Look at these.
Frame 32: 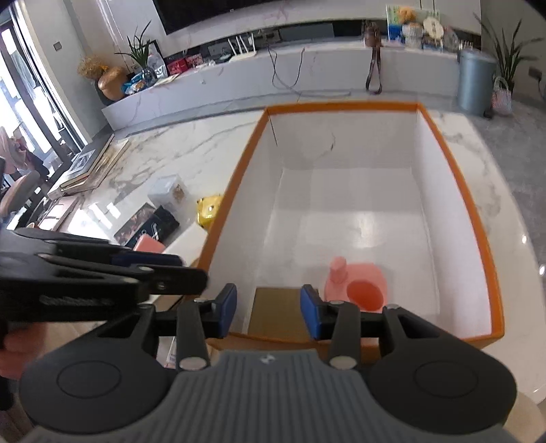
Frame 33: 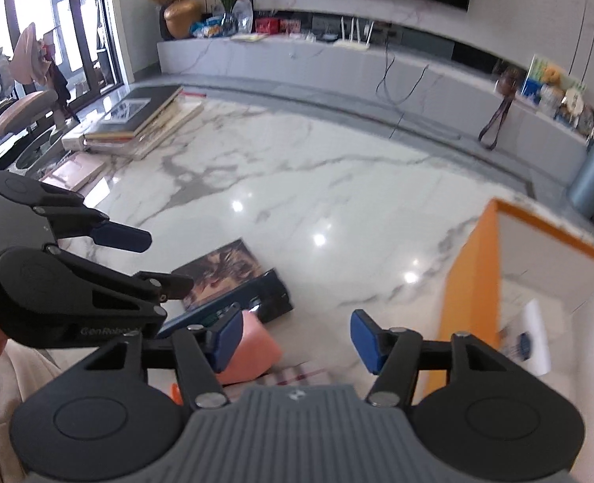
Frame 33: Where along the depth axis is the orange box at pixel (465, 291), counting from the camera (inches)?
Approximately 8.9 inches.
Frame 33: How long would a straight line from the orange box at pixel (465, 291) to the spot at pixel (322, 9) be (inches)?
Roughly 75.0 inches in a straight line.
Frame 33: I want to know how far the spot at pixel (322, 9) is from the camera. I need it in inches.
Roughly 55.9 inches.
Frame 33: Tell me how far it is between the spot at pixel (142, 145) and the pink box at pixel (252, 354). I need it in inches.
17.6 inches or so.
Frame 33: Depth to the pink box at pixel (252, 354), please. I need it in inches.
It's about 8.3 inches away.
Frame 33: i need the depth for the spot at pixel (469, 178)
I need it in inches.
Close to 17.1 inches.
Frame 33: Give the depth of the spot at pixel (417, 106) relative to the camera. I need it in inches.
54.9 inches or so.
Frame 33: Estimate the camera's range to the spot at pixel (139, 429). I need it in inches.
It's roughly 1.6 inches from the lens.
